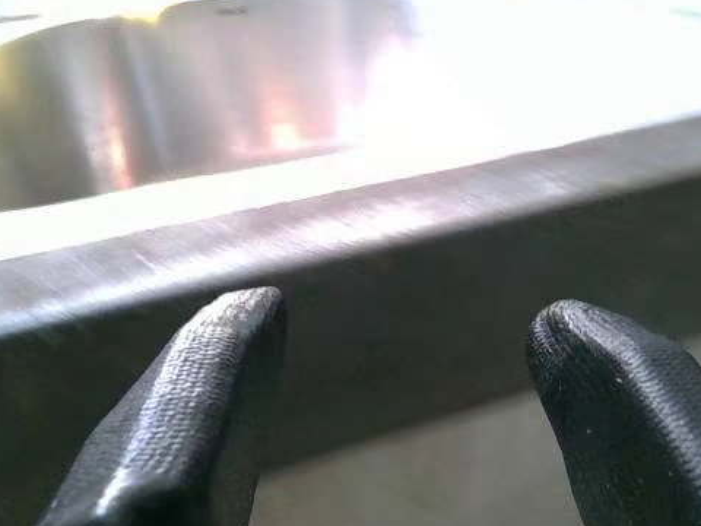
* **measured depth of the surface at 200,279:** 15 cm
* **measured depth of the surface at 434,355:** 19 cm
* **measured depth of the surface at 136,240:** 17 cm
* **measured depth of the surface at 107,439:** 6 cm
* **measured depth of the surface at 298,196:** 18 cm
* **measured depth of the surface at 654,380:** 7 cm
